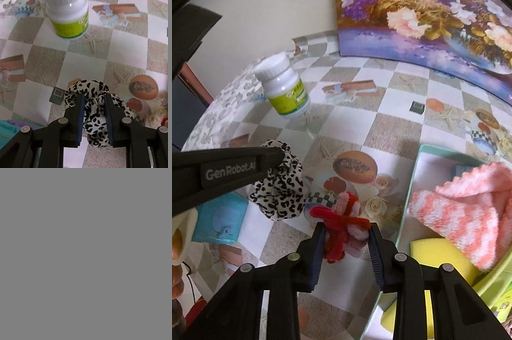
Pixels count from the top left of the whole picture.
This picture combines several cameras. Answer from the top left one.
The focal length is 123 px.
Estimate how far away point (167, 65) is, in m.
0.191
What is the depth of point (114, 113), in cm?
8.9
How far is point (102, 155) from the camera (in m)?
0.149
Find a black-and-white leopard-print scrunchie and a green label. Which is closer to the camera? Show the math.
Black-and-white leopard-print scrunchie: pixel (93, 88), depth ≈ 12.7 cm
Green label: pixel (70, 27), depth ≈ 15.8 cm
Comparison: 12.7 < 15.8
Closer to the camera: black-and-white leopard-print scrunchie
